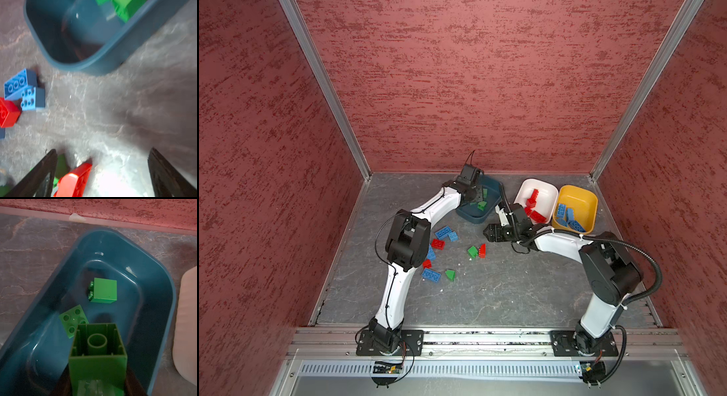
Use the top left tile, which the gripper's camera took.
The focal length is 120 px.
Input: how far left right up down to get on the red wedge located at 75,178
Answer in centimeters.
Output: Move the gripper 2.6 cm left and 4.8 cm down.
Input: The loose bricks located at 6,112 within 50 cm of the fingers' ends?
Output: yes
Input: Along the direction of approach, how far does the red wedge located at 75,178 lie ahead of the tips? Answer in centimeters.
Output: 1.1 cm more.
